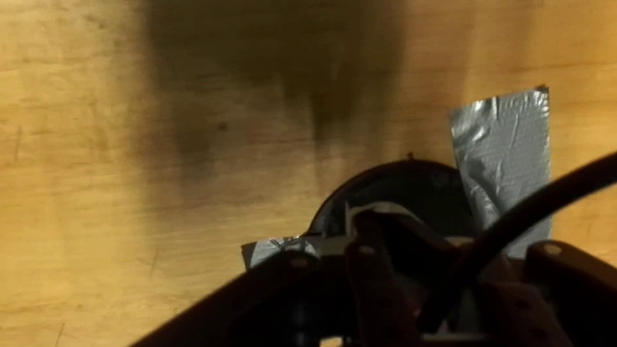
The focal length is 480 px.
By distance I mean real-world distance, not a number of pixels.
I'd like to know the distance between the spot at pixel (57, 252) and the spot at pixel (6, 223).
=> 2.7 cm
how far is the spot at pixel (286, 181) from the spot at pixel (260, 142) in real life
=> 2.4 cm
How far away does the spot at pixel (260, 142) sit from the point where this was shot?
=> 22.4 cm
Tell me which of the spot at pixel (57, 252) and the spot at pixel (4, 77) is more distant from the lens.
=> the spot at pixel (57, 252)
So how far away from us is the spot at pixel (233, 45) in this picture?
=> 20.3 cm
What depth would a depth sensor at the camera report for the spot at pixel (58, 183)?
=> 21.8 cm
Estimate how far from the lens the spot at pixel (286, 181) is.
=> 23.3 cm
